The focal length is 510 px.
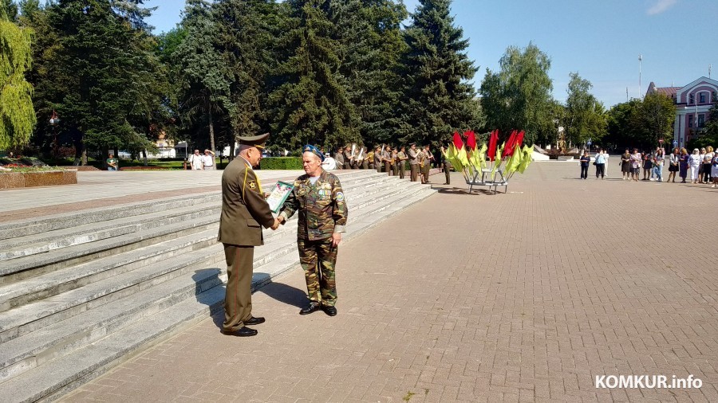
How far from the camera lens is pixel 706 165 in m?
24.3

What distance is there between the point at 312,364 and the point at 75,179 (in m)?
14.5

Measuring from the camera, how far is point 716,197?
60.3ft

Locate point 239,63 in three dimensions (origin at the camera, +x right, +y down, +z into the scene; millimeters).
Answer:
(-10083, -11702, 42812)

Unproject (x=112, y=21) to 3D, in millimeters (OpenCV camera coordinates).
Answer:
(-16791, -12234, 34438)

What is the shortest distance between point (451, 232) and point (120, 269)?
7369 mm

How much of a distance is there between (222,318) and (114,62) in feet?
111

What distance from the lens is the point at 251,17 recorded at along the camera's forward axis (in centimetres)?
4294

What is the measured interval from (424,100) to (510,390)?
3692cm

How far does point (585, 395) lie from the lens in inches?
150

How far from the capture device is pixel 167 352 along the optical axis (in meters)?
4.71

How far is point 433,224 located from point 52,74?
36.0 metres

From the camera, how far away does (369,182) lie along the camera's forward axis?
1862 centimetres

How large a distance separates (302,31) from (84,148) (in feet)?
58.5

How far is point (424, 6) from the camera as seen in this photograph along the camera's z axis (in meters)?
39.7

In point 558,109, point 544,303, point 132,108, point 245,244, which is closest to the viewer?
point 245,244

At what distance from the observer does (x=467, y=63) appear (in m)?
39.2

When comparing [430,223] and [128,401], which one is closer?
[128,401]

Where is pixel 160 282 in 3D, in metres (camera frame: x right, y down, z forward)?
(-2.40, 0.98, 6.14)

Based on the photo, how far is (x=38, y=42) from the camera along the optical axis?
3944 centimetres

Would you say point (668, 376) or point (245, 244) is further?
point (245, 244)

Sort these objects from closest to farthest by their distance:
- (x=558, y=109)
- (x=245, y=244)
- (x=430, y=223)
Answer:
(x=245, y=244), (x=430, y=223), (x=558, y=109)

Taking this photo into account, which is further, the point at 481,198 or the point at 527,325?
the point at 481,198
